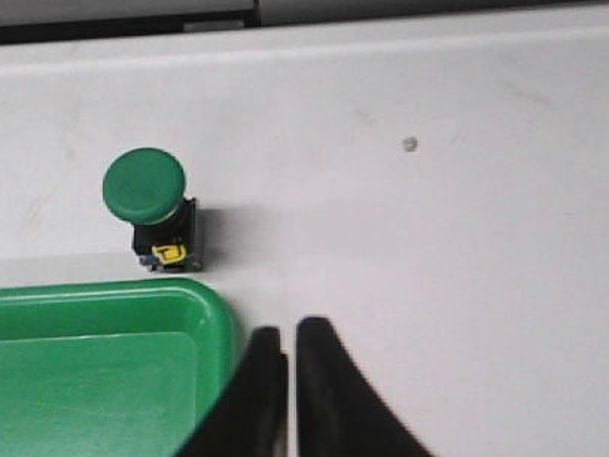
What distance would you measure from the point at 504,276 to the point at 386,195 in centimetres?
7.5

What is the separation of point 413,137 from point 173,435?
207 millimetres

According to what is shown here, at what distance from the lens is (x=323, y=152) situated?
422 millimetres

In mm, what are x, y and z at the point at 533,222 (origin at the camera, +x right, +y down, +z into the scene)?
(123, -4, 398)

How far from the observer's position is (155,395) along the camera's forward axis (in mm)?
368

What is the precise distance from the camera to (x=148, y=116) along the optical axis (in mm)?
437

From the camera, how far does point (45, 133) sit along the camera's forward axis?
1.429ft

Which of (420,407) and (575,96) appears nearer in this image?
(420,407)

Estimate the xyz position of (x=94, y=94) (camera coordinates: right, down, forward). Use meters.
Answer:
(-0.130, -0.083, 0.445)

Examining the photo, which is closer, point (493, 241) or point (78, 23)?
point (493, 241)

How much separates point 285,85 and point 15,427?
0.782 ft

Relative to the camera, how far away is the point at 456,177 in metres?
0.411

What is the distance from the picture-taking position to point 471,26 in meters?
0.454

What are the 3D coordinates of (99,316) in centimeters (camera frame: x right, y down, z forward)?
(-10.3, 4.4, 37.0)

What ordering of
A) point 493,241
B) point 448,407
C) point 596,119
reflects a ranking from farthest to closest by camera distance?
point 596,119 > point 493,241 > point 448,407

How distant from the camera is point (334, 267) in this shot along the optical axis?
0.393 meters

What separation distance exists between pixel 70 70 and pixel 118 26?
0.044 meters

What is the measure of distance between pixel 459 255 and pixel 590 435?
4.06 inches

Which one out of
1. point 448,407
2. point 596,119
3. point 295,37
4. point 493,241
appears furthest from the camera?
point 295,37

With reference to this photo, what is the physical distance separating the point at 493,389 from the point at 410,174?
122 millimetres

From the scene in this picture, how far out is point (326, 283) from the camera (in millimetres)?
389

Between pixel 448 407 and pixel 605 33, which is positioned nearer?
pixel 448 407

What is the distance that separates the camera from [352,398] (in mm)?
89
